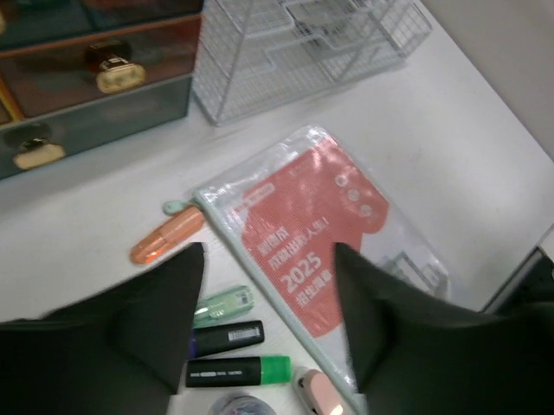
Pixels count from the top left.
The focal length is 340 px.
the orange highlighter at <169, 236> longest visible dimension = 0.086 meters
distance camera to the green highlighter at <238, 371> = 0.329 meters
sensor-to-orange highlighter at <169, 236> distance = 0.356 meters
3D distance between the orange highlighter at <169, 236> and the pouch at <312, 251> = 0.169 meters
camera depth of the pouch = 0.416 meters
